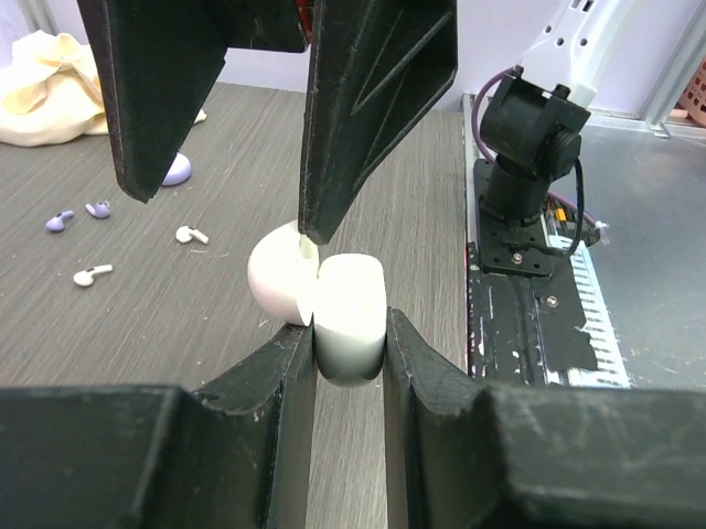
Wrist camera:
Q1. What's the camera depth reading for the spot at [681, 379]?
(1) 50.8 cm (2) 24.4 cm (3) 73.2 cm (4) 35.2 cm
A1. (4) 35.2 cm

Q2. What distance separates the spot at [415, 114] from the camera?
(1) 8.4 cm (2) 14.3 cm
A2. (2) 14.3 cm

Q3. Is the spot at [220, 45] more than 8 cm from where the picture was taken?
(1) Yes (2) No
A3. (1) Yes

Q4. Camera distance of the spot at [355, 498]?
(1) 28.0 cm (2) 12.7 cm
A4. (1) 28.0 cm

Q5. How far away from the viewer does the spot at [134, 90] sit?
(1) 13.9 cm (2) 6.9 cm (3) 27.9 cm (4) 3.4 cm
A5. (1) 13.9 cm

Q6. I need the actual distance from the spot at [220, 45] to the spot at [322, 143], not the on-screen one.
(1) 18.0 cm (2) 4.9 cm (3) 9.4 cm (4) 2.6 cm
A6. (3) 9.4 cm

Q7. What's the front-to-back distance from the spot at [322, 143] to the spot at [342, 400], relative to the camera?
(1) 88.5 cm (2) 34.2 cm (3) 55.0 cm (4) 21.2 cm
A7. (4) 21.2 cm

